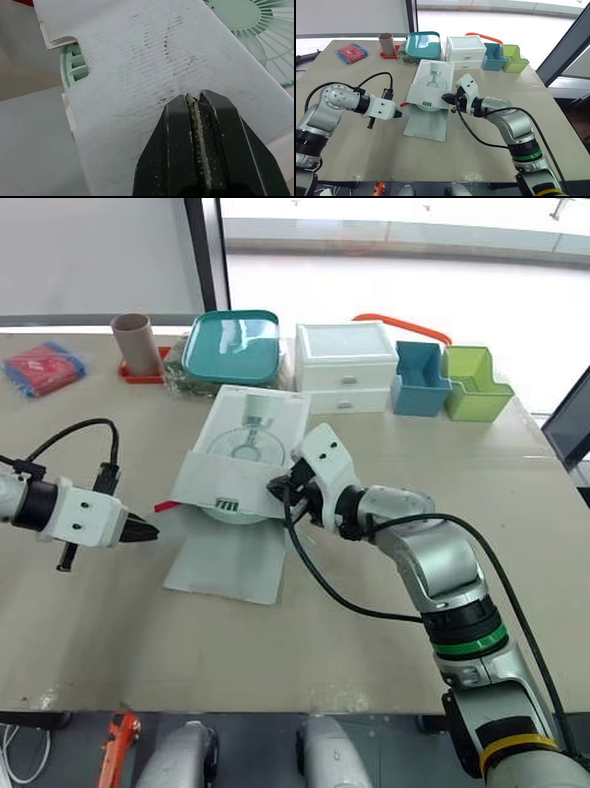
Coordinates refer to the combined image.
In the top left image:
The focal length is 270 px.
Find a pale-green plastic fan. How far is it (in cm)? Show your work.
Location: (73, 65)
Edges: (60, 69), (84, 59)
Apparent span = sqrt((84 - 60)^2 + (69 - 59)^2) = 26 px
Physical span ≈ 1.2 cm
Distance from the camera = focal length * physical span / apparent span = 270 * 1.2 / 26 = 12.5 cm
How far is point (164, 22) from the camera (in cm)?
13.2
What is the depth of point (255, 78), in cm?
11.0
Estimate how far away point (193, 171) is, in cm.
6.0
